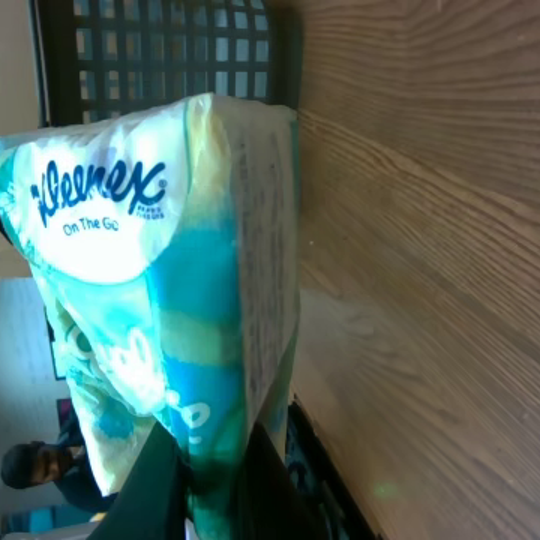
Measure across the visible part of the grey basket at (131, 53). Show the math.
Real size ≈ 27.7 cm
Edges: (36, 63), (299, 63)
Apparent size = 299 − 36 = 263 px
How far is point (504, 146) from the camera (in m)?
0.295
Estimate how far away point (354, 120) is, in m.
0.451
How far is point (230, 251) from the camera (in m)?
0.069
